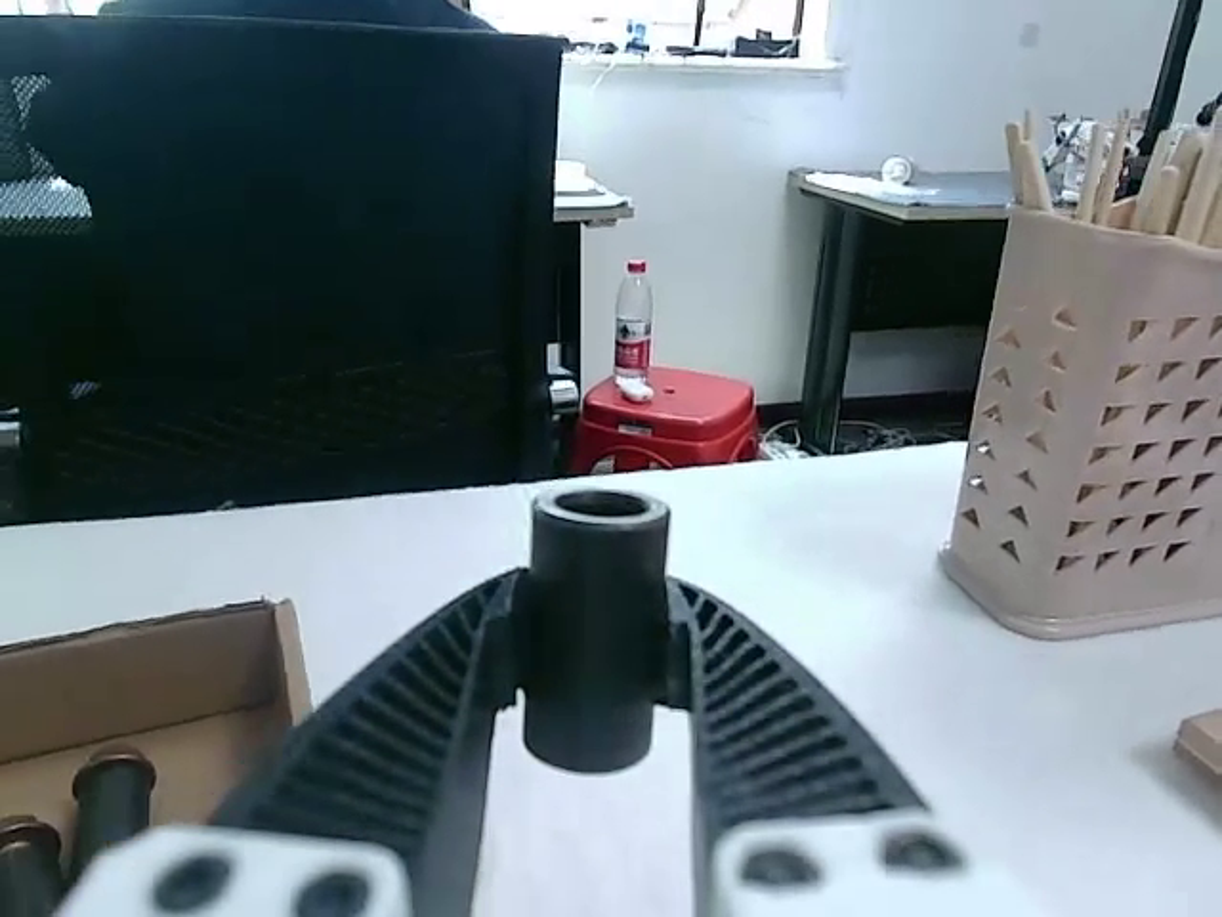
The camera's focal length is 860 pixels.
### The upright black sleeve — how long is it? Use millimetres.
It's 40 millimetres long.

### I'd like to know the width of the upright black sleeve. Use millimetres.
20 millimetres, roughly.

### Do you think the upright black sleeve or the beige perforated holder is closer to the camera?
Closer: the upright black sleeve

